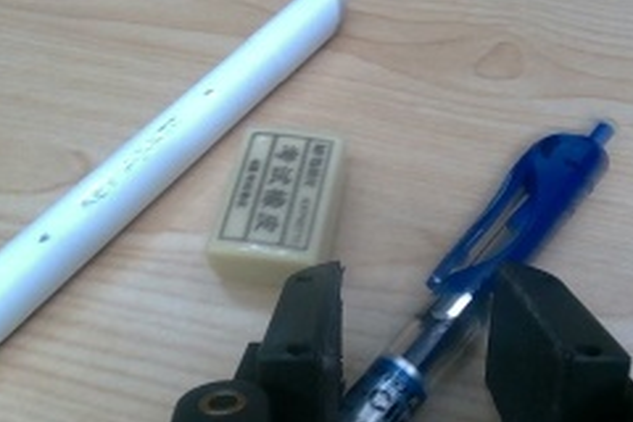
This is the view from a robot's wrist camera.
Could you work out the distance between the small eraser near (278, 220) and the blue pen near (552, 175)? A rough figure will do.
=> about 5 cm
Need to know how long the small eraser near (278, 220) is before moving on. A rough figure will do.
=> about 3 cm
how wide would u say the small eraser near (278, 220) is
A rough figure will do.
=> about 2 cm
